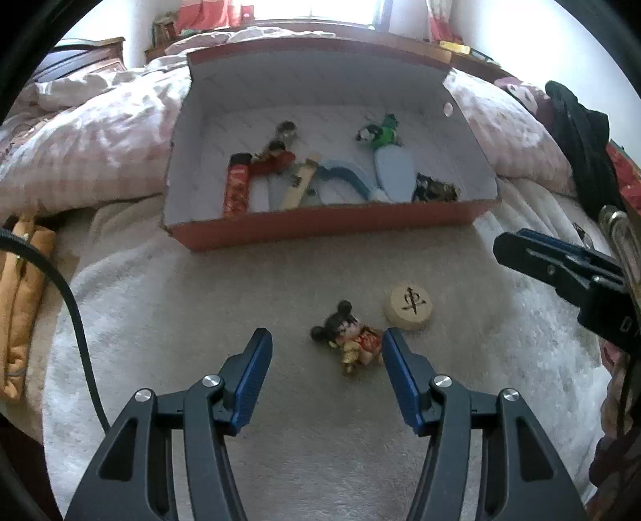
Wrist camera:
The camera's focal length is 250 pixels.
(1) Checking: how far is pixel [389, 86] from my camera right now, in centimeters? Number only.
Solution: 22.2
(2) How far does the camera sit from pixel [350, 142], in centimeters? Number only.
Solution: 23.0
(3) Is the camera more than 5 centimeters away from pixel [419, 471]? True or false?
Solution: true
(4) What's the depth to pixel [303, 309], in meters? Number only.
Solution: 0.157
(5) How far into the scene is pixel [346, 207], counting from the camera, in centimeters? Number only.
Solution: 15.5
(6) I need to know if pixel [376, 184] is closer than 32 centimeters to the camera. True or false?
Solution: true
